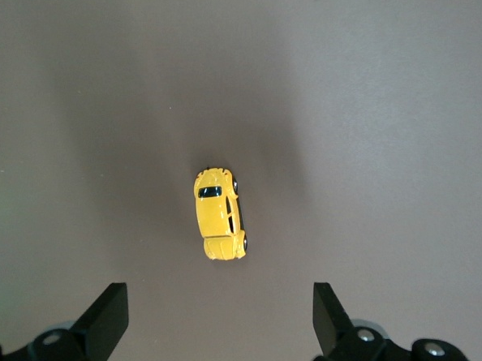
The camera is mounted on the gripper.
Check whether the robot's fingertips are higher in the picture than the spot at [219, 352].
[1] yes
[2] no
1
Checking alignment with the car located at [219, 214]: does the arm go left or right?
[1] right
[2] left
2
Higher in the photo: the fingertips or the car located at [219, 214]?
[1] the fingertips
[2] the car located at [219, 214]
2
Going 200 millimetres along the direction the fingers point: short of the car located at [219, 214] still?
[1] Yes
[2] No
2
